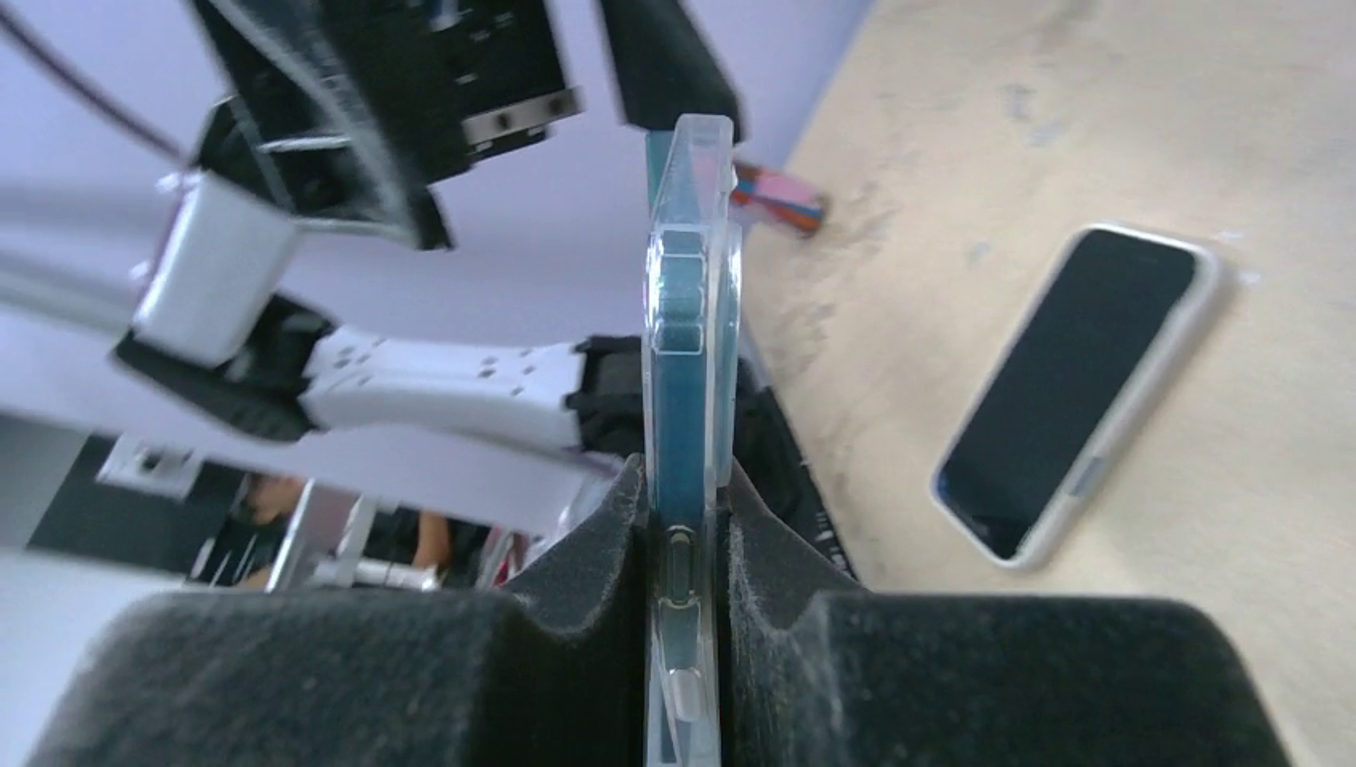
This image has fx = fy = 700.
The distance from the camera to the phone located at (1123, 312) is 28.3 cm.
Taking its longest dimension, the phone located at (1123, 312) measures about 15.1 cm.
